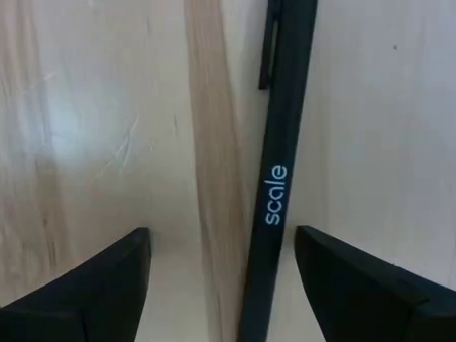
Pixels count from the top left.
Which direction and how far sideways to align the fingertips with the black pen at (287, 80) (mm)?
Something like 17 millimetres to the right.

